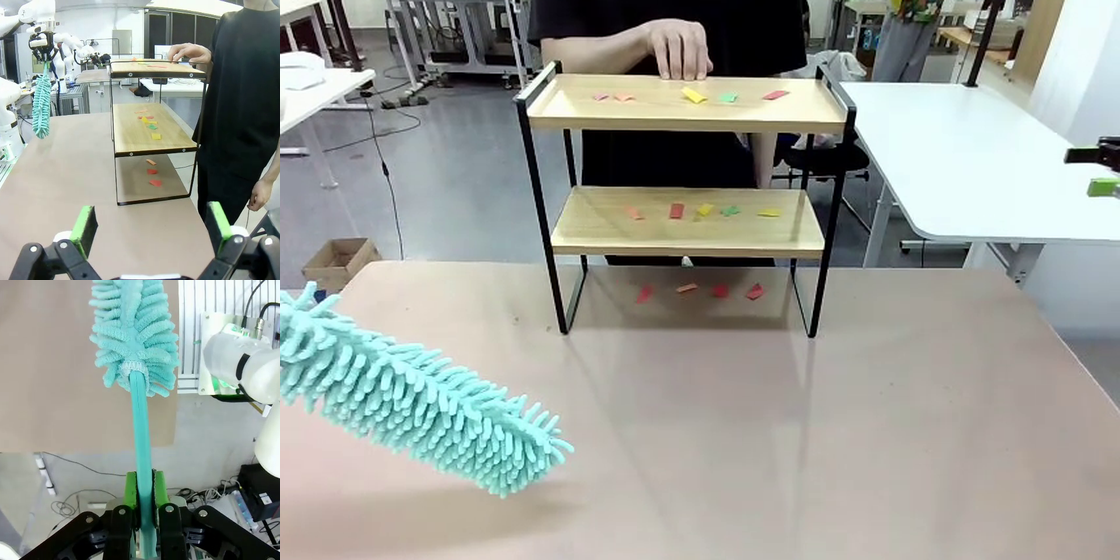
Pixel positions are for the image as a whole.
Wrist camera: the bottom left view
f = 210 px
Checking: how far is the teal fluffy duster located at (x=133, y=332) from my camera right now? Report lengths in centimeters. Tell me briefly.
Roughly 14.1 cm from the viewpoint.
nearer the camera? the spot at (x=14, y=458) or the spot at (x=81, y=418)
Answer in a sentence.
The spot at (x=81, y=418) is closer.
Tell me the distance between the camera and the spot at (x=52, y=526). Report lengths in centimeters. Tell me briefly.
208.6 cm, roughly.
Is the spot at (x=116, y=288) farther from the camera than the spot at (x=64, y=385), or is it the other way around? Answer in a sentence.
The spot at (x=64, y=385) is further.
